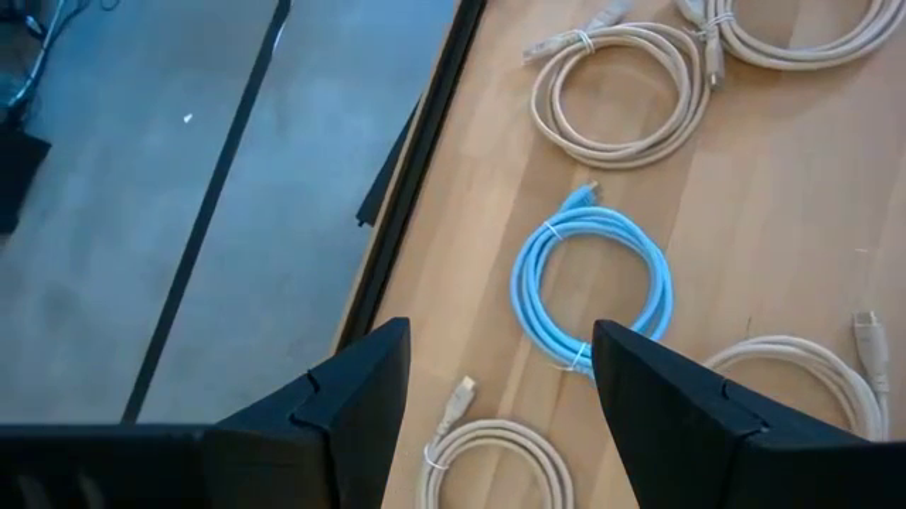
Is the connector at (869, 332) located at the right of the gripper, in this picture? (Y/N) Y
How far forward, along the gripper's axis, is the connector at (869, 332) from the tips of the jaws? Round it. 0.20 meters
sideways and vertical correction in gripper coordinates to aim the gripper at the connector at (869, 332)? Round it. 0.29 meters right / 0.11 meters down
